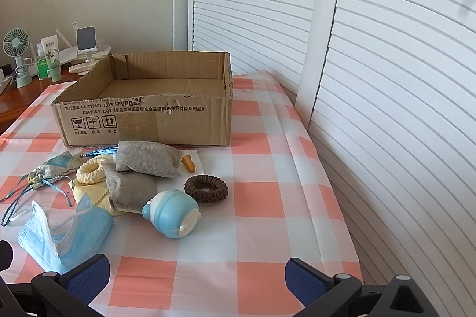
Query: Does the brown scrunchie at pixel (196, 186) measure narrower than 3 centimetres?
Result: nope
Query: Along the camera's axes, how far is it from the cardboard box at pixel (161, 96) to the blue face mask at pixel (59, 247) in each of left/right, up/down and forward/back?
Result: 7.0 centimetres to the left, then 16.5 centimetres down, then 11.7 centimetres back
Query: Moving the brown scrunchie at pixel (196, 186) horizontally to reach the blue face mask at pixel (59, 247): right or left?
Result: left
Query: In the picture, would the cream scrunchie at pixel (90, 173) be moved right or left to get to the brown scrunchie at pixel (196, 186)?
Result: right
Query: For the cardboard box at pixel (161, 96) to reach the cream scrunchie at pixel (90, 173), which vertical direction in the image does it need to move?
Result: down
Query: Does moving the blue face mask at pixel (59, 247) to where the cream scrunchie at pixel (90, 173) is mean moving it farther from the camera or closer to the camera?
Result: farther
Query: To get to the brown scrunchie at pixel (196, 186), what vertical direction in the photo does the blue face mask at pixel (59, 247) need to move in?
Result: up
